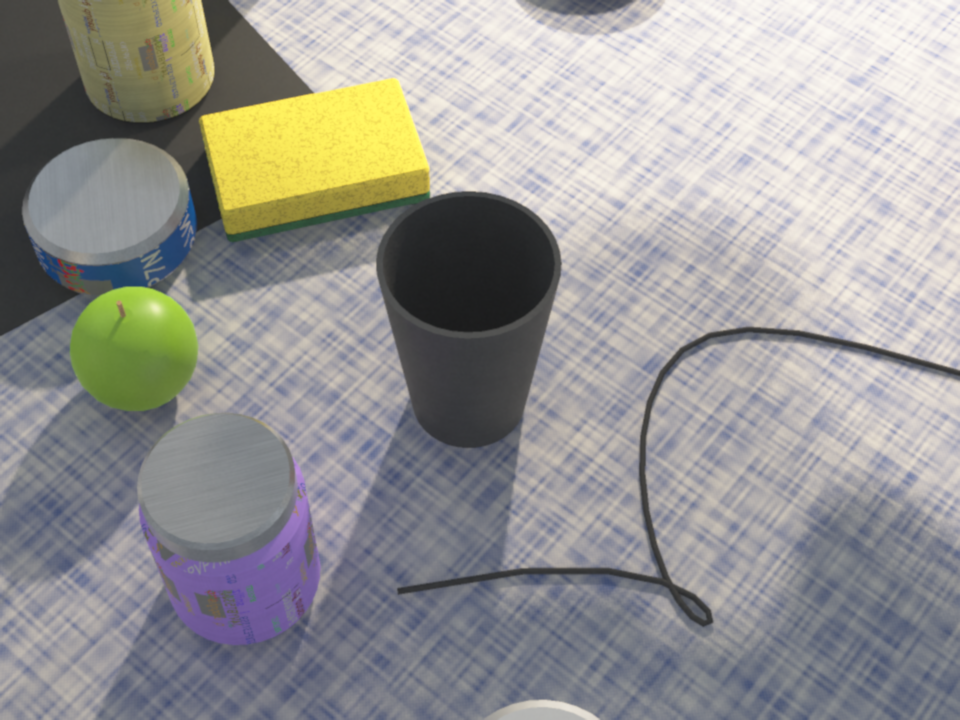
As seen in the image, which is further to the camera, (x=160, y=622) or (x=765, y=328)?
(x=765, y=328)

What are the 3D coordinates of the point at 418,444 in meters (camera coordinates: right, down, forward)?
(-0.030, 0.041, 0.705)

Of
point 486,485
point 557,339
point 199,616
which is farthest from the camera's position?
point 557,339

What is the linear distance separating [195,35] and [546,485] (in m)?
0.318

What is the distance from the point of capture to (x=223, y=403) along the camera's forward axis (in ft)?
2.352

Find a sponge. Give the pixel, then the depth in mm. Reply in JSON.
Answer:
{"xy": [314, 159], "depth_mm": 771}

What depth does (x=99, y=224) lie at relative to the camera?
0.734 metres

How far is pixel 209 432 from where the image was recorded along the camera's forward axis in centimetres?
59.6

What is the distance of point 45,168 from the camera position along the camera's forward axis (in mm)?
754

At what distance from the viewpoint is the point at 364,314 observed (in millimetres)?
748

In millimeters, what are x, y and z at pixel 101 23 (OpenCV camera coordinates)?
(-197, -175, 753)

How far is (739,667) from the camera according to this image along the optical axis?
0.642 metres

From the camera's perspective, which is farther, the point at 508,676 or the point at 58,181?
the point at 58,181

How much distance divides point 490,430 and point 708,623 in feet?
0.444

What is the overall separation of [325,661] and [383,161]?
0.272 meters

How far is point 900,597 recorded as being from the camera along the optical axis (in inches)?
26.03

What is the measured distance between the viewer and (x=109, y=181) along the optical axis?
0.750 meters

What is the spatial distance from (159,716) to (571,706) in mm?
211
